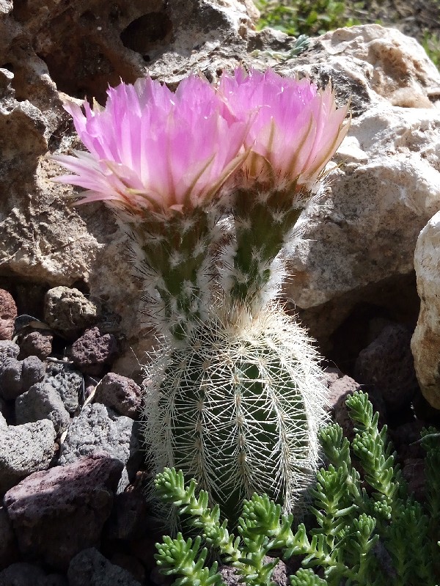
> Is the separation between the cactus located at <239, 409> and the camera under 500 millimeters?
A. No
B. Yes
B. Yes
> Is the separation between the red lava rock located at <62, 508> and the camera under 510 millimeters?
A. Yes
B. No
A. Yes
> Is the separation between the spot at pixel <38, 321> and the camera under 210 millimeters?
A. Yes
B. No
B. No
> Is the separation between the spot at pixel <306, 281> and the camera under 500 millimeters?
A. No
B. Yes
B. Yes
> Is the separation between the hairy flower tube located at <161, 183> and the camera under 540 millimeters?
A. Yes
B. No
A. Yes
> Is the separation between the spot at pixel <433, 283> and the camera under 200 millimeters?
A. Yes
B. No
B. No
